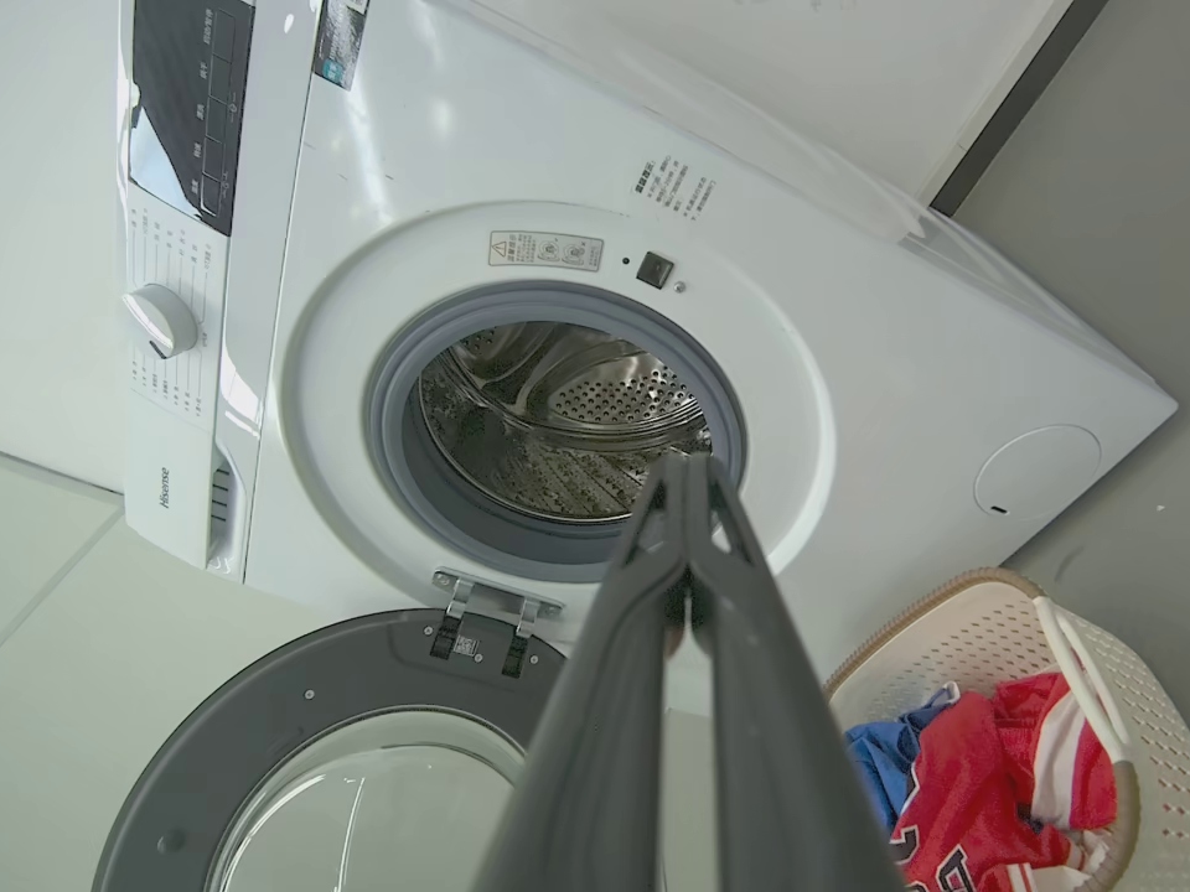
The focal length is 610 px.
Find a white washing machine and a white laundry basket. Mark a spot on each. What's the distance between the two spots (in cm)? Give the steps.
White washing machine: pixel (498, 283), depth ≈ 45.8 cm
White laundry basket: pixel (988, 633), depth ≈ 55.0 cm
Gap in the image plane ≈ 50.9 cm
Depth gap = 55.0 - 45.8 = 9.2 cm
Distance = √(gap in the image plane² + depth gap²) = √(50.9² + 9.2²) = 51.7 cm
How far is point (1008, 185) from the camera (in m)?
0.885
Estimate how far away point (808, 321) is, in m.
0.454
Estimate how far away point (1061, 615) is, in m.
0.417
